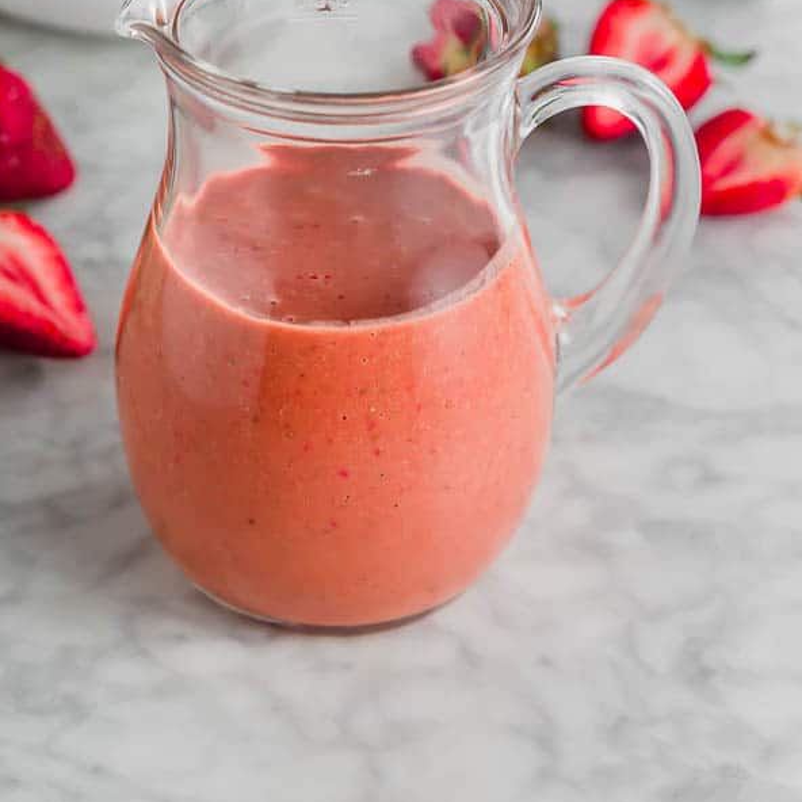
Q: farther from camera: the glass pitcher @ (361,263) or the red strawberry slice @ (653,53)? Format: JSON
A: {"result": "red strawberry slice"}
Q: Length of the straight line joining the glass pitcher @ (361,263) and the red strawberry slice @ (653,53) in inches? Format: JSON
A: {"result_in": 7.8}
